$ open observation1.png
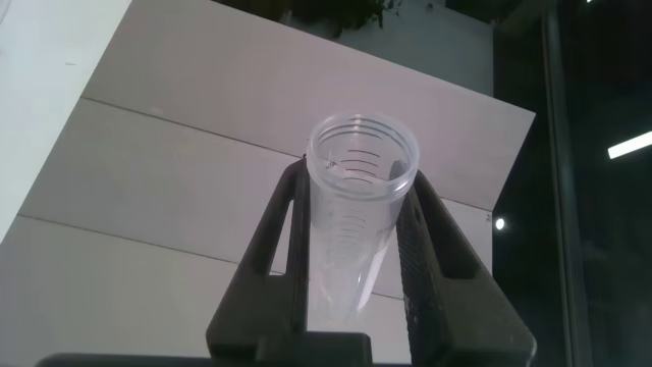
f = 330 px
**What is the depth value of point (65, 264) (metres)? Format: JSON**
{"result_m": 0.795}

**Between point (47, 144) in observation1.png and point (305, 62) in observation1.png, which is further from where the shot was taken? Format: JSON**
{"result": "point (305, 62) in observation1.png"}

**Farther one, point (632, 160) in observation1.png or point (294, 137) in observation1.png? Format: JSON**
{"result": "point (632, 160) in observation1.png"}

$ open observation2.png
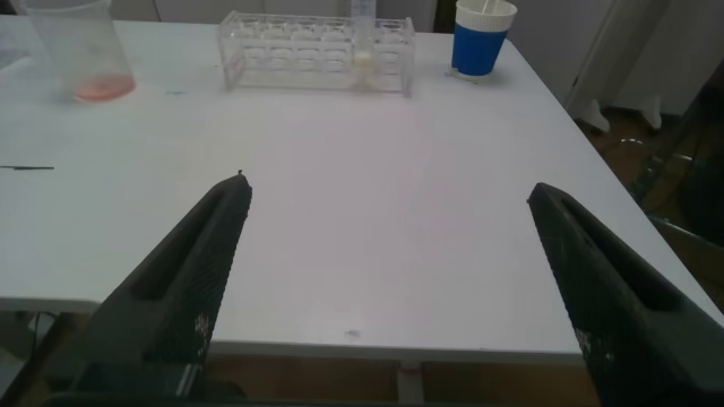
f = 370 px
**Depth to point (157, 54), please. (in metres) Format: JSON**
{"result_m": 0.545}

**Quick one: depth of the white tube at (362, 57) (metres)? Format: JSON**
{"result_m": 0.451}

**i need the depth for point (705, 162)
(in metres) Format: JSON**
{"result_m": 1.284}

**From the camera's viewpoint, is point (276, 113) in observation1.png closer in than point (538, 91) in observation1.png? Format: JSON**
{"result": true}

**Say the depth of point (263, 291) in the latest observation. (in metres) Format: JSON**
{"result_m": 0.262}

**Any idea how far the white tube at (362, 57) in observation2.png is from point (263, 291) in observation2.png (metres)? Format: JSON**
{"result_m": 0.318}

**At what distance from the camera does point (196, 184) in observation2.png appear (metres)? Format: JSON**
{"result_m": 0.341}

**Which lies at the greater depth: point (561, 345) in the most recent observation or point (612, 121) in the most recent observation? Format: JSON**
{"result": "point (612, 121) in the most recent observation"}

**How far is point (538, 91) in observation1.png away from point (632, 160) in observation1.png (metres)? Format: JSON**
{"result_m": 0.909}

